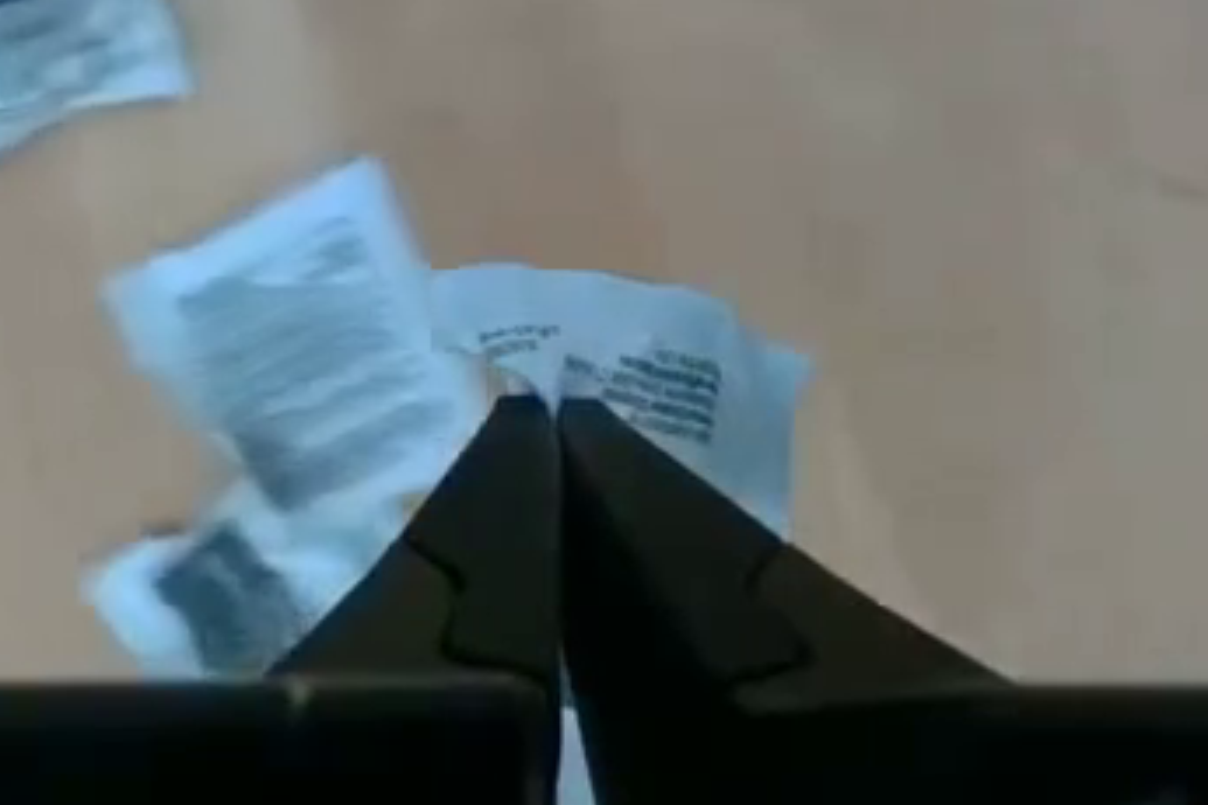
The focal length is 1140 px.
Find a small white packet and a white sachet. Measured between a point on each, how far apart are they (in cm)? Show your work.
Small white packet: pixel (271, 316), depth ≈ 19.2 cm
White sachet: pixel (208, 596), depth ≈ 19.7 cm
Difference across the image ≈ 5.1 cm
Depth difference = 19.7 - 19.2 = 0.5 cm
Distance = √(difference across the image² + depth difference²) = √(5.1² + 0.5²) = 5.1 cm
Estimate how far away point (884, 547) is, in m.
0.19
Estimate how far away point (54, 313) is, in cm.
19.8
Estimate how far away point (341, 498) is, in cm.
19.4
